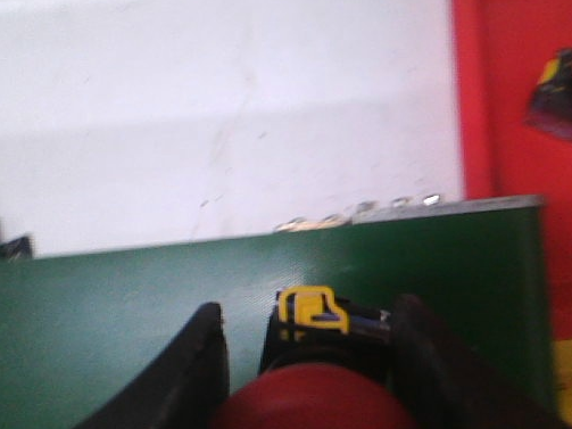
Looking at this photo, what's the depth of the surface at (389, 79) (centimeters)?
The surface at (389, 79) sits about 30.9cm away.
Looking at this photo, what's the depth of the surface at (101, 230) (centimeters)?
The surface at (101, 230) sits about 31.5cm away.
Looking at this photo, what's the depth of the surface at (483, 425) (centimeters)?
The surface at (483, 425) sits about 7.0cm away.
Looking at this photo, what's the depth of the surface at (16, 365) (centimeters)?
The surface at (16, 365) sits about 24.3cm away.
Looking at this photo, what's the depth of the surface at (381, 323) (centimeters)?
The surface at (381, 323) sits about 11.3cm away.
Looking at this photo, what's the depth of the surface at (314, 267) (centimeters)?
The surface at (314, 267) sits about 23.2cm away.
